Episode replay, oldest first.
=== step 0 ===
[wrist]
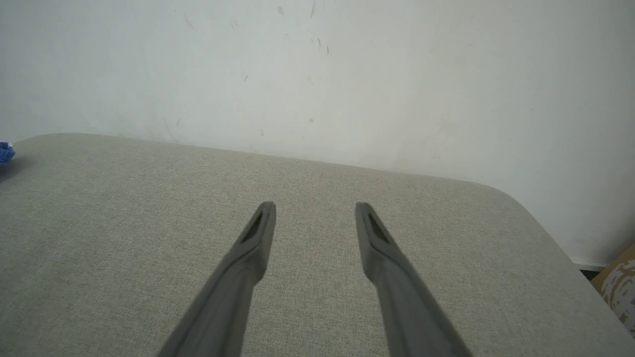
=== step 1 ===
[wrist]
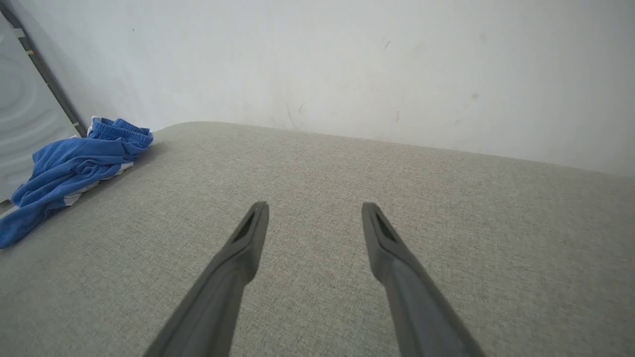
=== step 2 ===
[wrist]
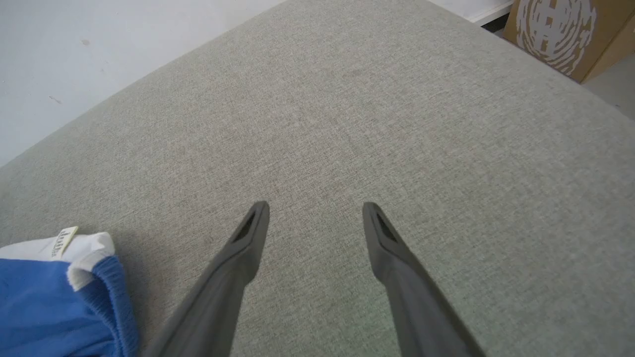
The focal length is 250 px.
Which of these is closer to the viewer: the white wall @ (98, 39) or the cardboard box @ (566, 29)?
the white wall
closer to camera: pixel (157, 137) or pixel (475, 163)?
pixel (475, 163)
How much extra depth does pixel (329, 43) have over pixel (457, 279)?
12.3cm
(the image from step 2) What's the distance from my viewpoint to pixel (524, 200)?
13.5cm
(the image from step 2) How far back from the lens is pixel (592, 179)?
13.1cm
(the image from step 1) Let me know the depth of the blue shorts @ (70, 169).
31.0cm
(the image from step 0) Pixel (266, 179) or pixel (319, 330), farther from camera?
pixel (266, 179)
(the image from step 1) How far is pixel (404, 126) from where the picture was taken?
48.3cm
